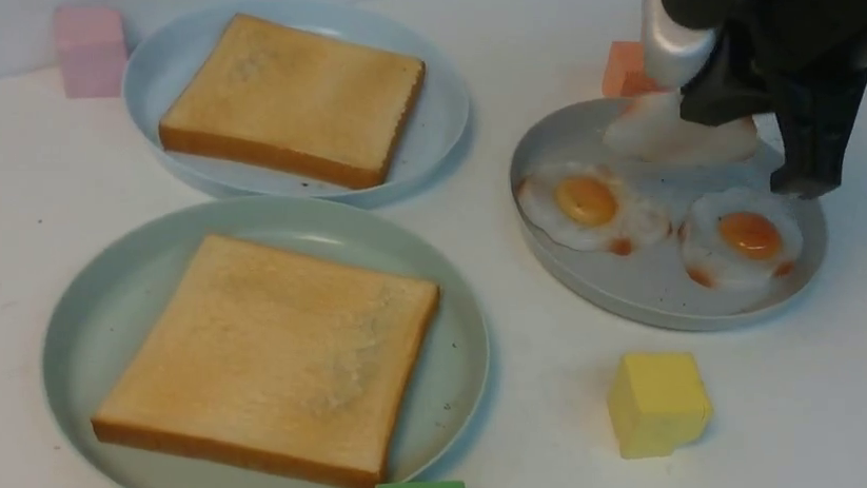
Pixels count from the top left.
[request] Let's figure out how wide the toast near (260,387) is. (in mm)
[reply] About 108 mm across.
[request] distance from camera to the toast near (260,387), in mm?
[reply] 384 mm or so.
